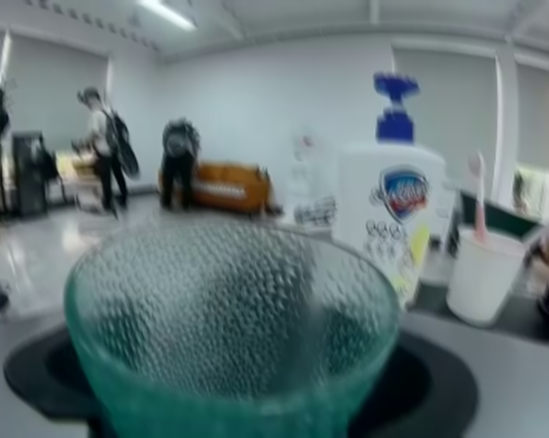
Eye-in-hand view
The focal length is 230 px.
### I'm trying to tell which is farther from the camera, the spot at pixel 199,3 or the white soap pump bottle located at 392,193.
The spot at pixel 199,3

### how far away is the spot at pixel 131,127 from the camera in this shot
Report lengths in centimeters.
335 cm

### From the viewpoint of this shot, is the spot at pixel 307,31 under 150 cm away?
No

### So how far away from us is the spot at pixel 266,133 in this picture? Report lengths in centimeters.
328 cm

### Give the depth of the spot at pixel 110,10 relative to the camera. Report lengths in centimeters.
184 cm

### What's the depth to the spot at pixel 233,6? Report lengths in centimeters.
224 cm

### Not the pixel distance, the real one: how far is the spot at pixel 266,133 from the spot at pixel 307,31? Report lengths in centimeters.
158 cm

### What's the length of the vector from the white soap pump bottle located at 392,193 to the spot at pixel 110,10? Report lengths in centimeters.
390 cm

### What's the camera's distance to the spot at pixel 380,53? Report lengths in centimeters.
255 cm

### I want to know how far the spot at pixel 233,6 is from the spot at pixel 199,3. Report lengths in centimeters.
56 cm

